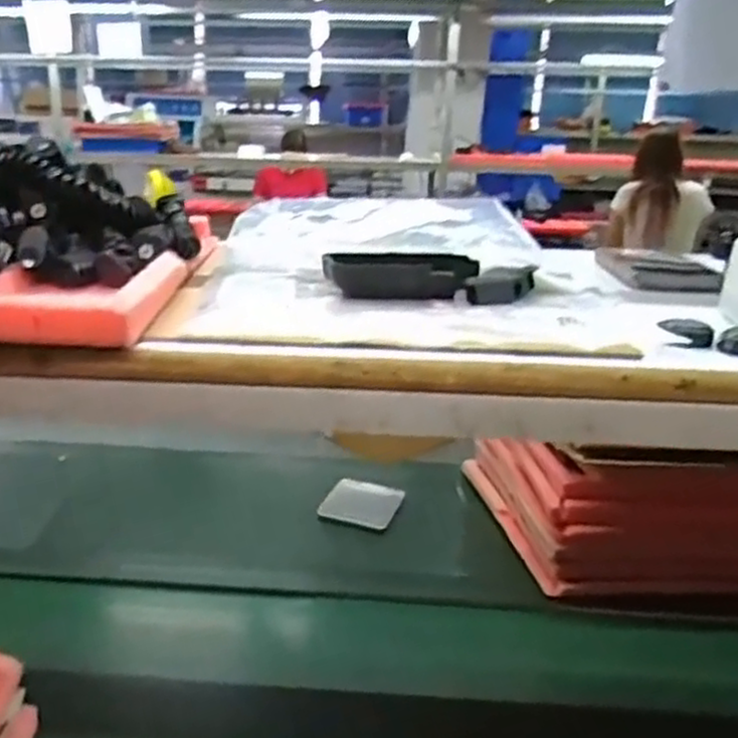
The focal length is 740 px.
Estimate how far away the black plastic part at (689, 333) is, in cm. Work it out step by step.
Edges: (657, 326), (714, 333)
Real size ~ 3.5 cm
Size in the image = sqrt((714 - 657)**2 + (333 - 326)**2) = 57 px
Distance from the camera = focal length * real size / size in the image = 740 * 3.5 / 57 = 45.4 cm
